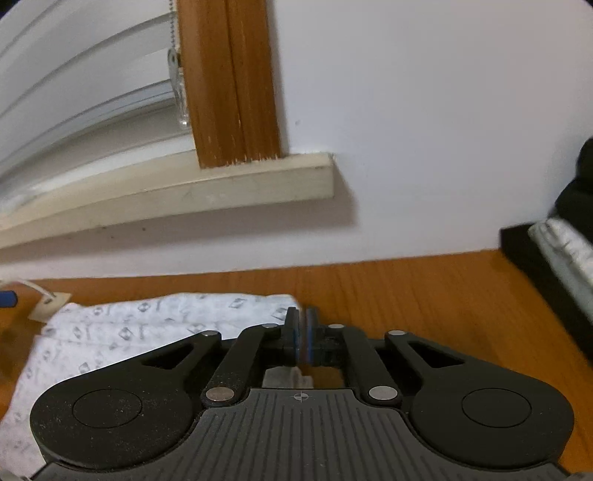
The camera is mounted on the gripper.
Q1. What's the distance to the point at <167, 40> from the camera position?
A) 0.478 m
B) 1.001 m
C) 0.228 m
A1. C

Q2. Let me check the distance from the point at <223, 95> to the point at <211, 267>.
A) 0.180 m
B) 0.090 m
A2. A

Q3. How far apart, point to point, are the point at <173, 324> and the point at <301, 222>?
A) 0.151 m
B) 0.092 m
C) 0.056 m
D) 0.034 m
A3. A

